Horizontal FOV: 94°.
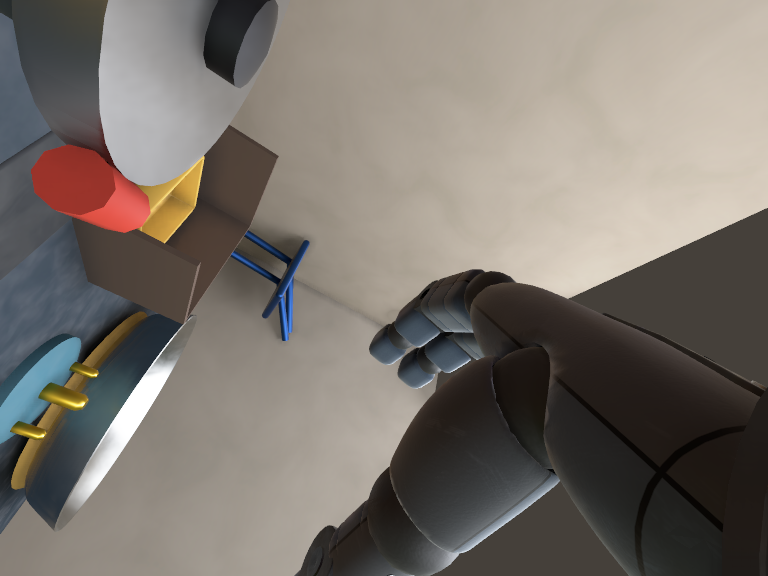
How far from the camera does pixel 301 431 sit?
6.738 ft

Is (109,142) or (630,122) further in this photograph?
(630,122)

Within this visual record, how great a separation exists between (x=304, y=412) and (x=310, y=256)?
928 mm

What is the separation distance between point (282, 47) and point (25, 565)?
7.028 ft

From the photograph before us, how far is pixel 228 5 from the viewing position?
0.347 ft

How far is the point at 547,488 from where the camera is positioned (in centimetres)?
6.7

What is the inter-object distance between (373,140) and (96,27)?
5.092 ft

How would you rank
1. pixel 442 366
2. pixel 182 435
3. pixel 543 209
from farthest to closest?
pixel 182 435
pixel 543 209
pixel 442 366

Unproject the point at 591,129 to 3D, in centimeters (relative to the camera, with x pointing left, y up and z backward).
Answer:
(-73.5, 56.1, -128.0)

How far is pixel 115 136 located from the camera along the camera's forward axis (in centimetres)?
9.3

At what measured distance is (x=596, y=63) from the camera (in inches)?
44.39

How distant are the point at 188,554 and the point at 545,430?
6.919 feet

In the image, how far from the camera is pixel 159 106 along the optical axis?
4.16 inches

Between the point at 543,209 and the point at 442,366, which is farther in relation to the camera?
the point at 543,209

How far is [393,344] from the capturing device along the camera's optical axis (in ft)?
0.559

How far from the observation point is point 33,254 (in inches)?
15.30

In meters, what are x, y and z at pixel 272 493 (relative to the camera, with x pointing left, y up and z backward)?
(0.571, -1.053, -1.851)

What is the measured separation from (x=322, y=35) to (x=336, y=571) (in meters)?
1.512

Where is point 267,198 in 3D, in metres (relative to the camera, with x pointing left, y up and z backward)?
(0.622, 0.478, -1.928)

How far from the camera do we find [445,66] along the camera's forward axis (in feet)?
4.051

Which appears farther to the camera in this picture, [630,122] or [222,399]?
[222,399]

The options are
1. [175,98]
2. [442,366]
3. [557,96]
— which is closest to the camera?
[175,98]

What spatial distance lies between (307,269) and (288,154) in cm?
83.5
